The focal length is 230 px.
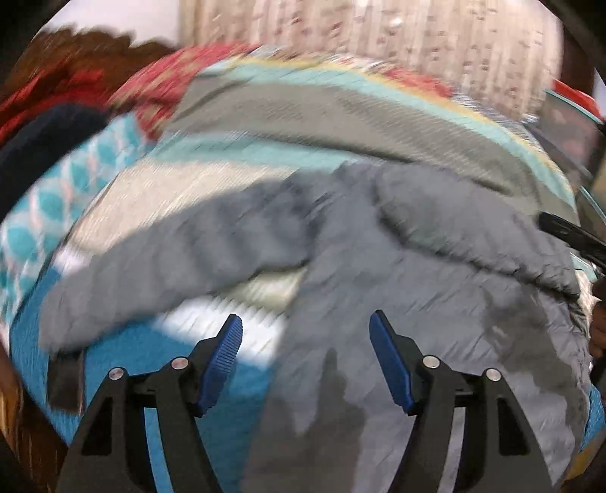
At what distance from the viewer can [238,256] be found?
0.759ft

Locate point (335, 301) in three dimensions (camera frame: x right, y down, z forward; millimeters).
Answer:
(27, 37, 193)

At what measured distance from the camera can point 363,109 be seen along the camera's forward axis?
465mm

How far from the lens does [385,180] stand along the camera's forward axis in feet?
0.931

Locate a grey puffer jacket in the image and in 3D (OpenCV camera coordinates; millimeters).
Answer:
(416,310), at (109, 51, 201)

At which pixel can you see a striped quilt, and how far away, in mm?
(322, 113), 465 mm

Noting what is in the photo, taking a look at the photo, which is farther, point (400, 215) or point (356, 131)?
point (356, 131)

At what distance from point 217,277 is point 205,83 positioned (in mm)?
584

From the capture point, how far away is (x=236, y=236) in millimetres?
243

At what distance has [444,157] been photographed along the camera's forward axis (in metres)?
0.444

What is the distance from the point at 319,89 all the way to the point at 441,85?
1.586ft

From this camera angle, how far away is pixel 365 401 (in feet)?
0.487

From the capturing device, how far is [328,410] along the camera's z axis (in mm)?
143

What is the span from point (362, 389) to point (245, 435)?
0.319 ft

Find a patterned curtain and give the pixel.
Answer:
(378, 34)

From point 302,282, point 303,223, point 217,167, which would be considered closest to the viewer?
point 302,282

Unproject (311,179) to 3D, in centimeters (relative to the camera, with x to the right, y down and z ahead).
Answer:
(1.0, -9.6, 27.8)

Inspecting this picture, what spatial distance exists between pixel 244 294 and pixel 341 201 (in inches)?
5.87

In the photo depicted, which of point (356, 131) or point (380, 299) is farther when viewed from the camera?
point (356, 131)

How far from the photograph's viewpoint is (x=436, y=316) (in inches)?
7.80
